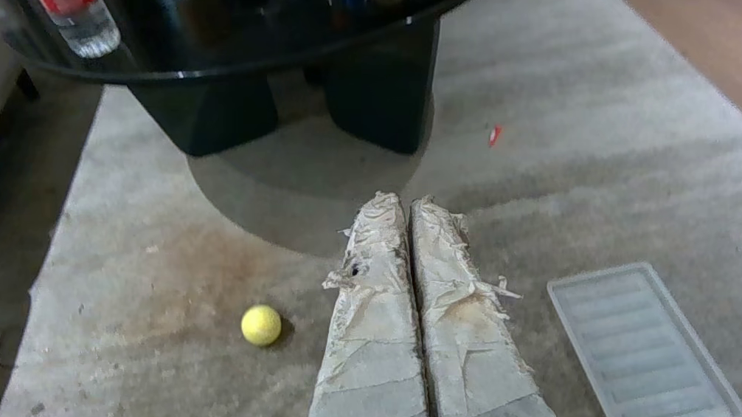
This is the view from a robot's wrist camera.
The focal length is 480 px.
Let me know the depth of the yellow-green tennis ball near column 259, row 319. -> In camera coordinates, the yellow-green tennis ball near column 259, row 319 has a depth of 78.9 centimeters.
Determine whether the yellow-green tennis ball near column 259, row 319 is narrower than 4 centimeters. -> nope
